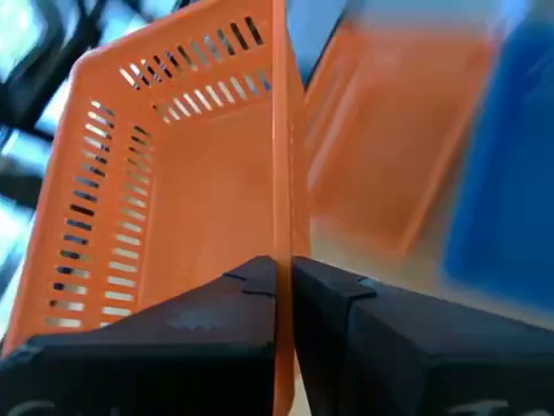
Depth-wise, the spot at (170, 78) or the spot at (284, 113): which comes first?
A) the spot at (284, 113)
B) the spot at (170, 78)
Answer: A)
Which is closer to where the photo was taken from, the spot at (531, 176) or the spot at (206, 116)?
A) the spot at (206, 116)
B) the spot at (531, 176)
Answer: A)
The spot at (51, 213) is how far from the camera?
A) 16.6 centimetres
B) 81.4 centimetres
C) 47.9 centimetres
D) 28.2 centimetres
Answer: A)
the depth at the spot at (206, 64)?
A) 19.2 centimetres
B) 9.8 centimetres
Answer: A)
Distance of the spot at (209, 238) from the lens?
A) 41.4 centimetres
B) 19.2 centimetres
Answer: B)
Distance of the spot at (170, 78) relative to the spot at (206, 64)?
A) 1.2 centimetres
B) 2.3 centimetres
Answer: B)
